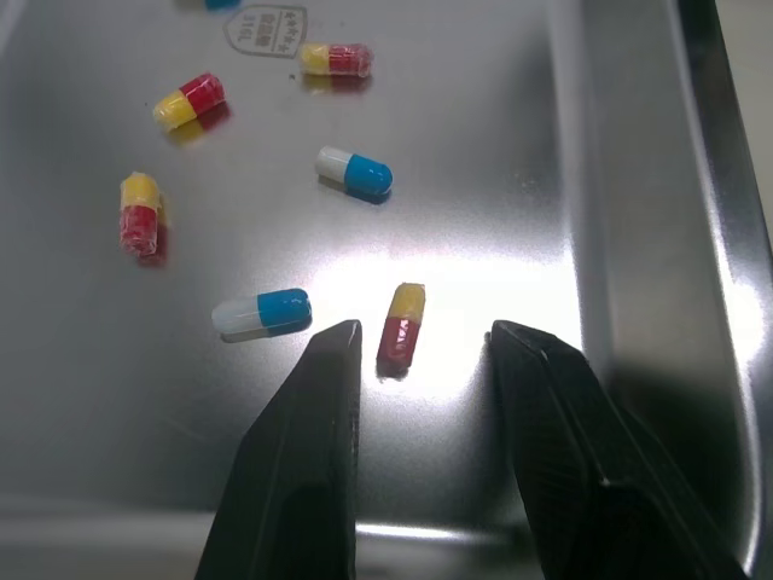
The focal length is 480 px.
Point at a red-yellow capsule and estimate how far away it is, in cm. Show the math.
Pixel: (402, 323)
Edges: (389, 376), (412, 283)
Apparent span = sqrt((412 - 389)^2 + (376 - 283)^2) = 96 px
Actual span: about 2.1 cm
Depth = focal length * actual span / apparent span = 480 * 2.1 / 96 = 10.5 cm
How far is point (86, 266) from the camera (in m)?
0.110
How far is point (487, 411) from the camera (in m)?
0.100
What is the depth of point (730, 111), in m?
0.098
